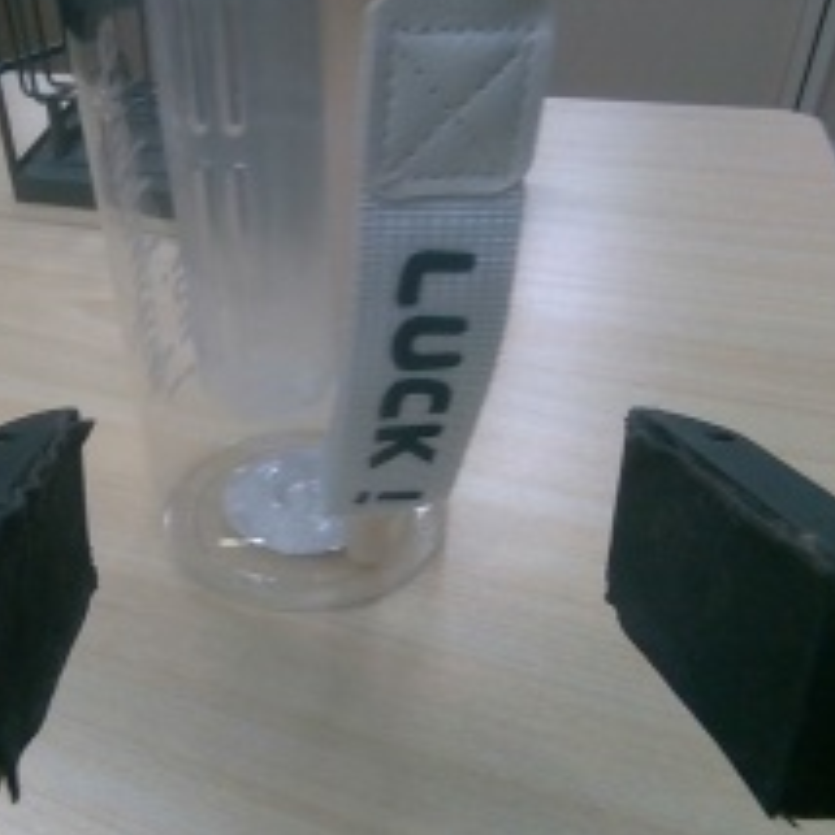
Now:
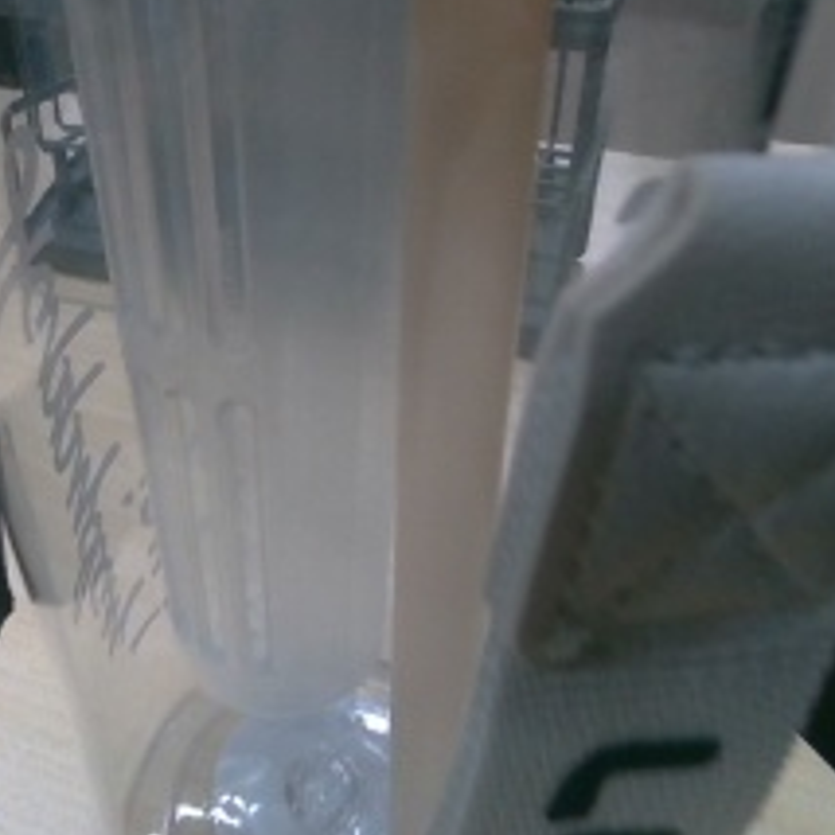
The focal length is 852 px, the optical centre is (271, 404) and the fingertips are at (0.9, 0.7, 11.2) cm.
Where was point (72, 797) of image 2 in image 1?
[134, 510]
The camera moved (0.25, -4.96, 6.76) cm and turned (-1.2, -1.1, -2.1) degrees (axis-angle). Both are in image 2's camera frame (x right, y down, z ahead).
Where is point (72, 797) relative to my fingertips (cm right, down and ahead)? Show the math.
Match in image 1: (134, 510)
Lens distortion: small
Corrected for the turn = (134, 510) rotated by (1.2, 1.1, 2.1) degrees = (148, 487)
Disparity in y = 487 - 797 = -310 px
Pixels from centre = 487 - 404 = 83 px
Depth = (focal length * move down - pixels from centre * move ahead) / disparity = (852 * (-4.96) - 83 * 6.76) / (-310) = (-4225.92 - 561.08) / (-310) = -4787 / (-310) = 15.4 cm
Right of the camera = (x - centre x) * depth / focal length = (72 - 271) * 15.4 / 852 = -3.6 cm
Down from the camera = (y - centre y) * depth / focal length = (797 - 404) * 15.4 / 852 = 7.1 cm
From the fingertips = (right, down, depth) - fingertips = (-3.6, 7.1, 15.4) - (0.9, 0.7, 11.2) = (-4.5, 6.4, 4.2) cm
Between the fingers? no
